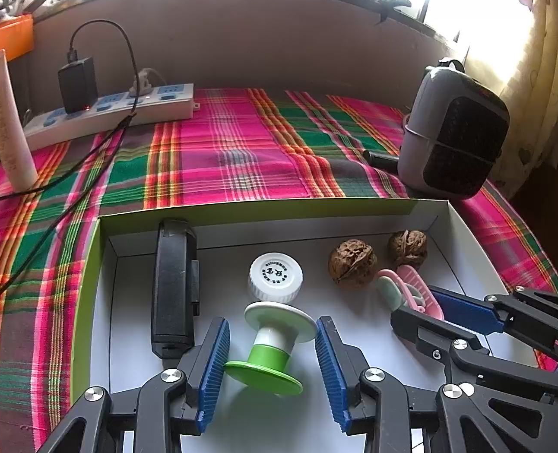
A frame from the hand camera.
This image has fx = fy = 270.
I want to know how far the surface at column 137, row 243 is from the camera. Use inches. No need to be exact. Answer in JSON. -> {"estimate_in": 5}
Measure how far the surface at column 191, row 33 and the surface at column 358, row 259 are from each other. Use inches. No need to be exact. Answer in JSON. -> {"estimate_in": 18}
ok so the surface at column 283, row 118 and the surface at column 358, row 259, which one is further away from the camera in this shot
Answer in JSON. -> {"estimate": "surface at column 283, row 118"}
